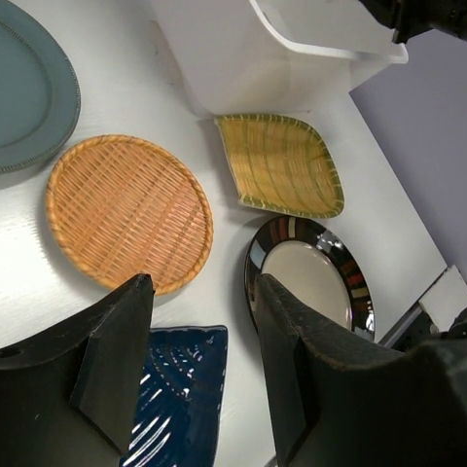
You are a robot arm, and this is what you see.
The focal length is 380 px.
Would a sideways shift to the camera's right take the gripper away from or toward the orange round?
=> Away from.
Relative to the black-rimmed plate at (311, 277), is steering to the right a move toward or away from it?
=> Toward.
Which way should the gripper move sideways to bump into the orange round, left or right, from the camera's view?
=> Left.
